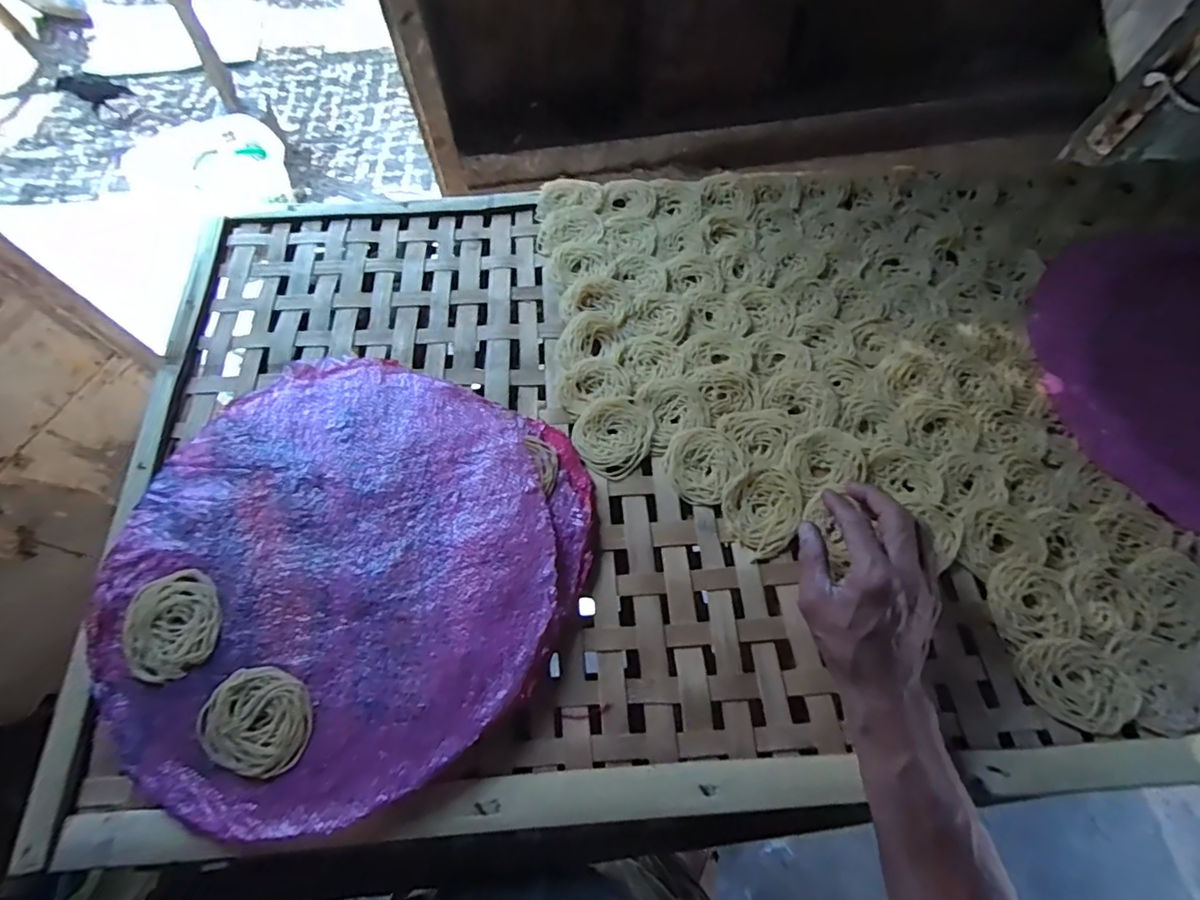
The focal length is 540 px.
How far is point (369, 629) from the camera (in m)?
0.411
